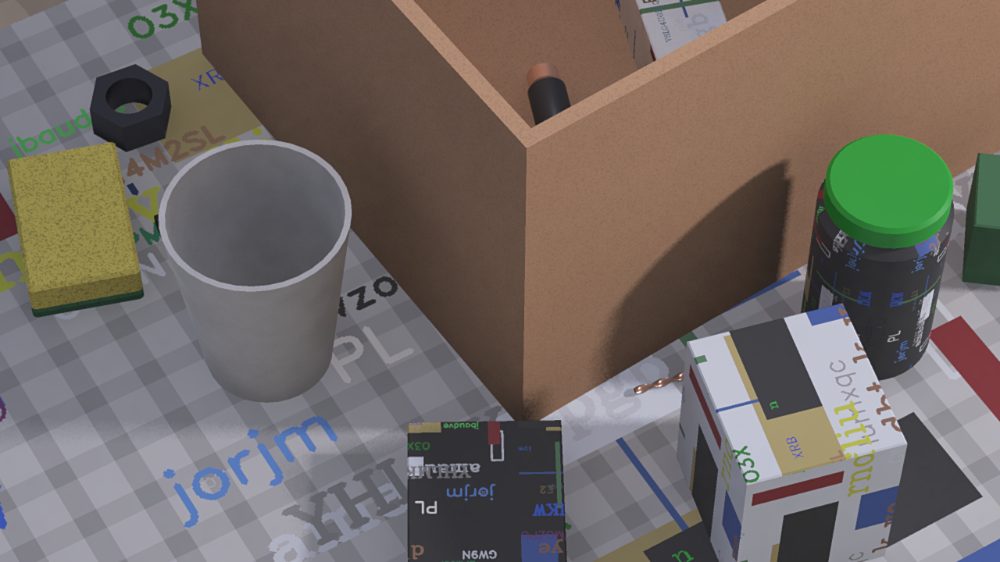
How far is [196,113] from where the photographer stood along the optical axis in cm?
158.9

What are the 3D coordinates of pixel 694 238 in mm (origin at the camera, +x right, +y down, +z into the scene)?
(94, -21, 1439)

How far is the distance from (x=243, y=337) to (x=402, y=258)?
113 millimetres

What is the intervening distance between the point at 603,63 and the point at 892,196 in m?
0.26

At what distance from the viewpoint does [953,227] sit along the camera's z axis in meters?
1.54

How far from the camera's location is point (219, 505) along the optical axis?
1.44 metres

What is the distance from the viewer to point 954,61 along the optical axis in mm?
1475

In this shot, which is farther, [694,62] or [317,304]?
[317,304]

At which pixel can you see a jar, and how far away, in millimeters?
[882, 245], 1394 millimeters

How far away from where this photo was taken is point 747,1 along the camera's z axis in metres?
1.63

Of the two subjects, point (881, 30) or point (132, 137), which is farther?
point (132, 137)

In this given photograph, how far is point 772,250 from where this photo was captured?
1.50 m

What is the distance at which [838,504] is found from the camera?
1372 mm

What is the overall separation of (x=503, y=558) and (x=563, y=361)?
10.9 cm

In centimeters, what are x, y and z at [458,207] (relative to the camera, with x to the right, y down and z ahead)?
(-2.0, -3.5, 139.6)

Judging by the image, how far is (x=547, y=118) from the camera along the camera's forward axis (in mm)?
1558

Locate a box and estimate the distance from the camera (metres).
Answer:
(790, 442), 1.346 metres

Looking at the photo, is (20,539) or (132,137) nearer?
(20,539)

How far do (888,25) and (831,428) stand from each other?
7.89 inches
